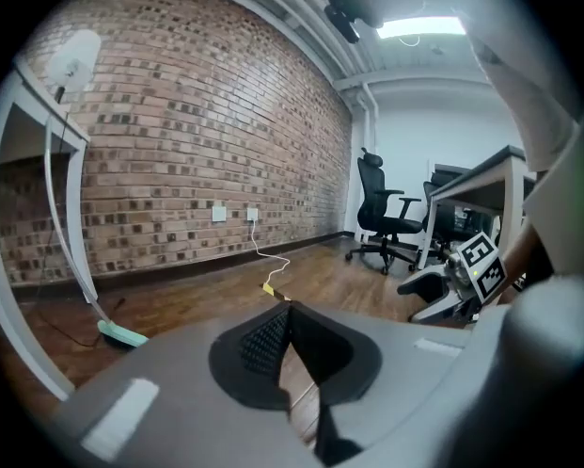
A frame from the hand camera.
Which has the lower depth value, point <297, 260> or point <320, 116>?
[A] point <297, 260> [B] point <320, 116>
[A]
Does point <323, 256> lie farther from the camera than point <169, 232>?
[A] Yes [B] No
[A]
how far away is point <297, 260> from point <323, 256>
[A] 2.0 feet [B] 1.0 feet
[B]
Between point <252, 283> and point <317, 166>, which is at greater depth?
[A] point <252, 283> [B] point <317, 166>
[B]
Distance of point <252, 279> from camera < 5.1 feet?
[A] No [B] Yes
[B]
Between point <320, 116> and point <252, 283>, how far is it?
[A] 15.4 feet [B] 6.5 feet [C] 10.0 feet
[B]
